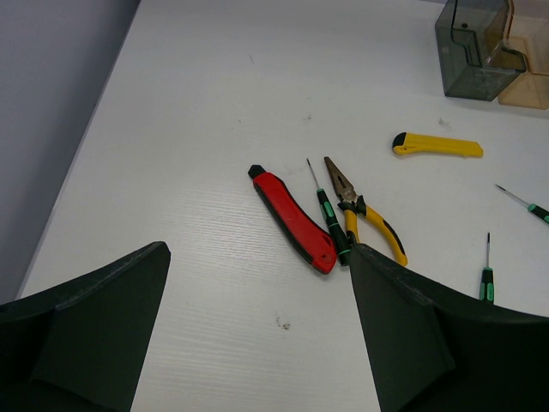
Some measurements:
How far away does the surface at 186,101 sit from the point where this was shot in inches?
~18.0 inches.
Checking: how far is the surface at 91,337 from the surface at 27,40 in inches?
~17.3 inches.
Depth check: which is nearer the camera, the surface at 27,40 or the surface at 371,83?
The surface at 27,40.
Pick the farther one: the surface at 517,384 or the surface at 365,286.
The surface at 365,286.
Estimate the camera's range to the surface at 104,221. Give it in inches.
~15.2 inches.
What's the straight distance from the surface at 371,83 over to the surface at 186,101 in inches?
~10.4 inches.
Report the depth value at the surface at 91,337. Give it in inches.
~3.4 inches.
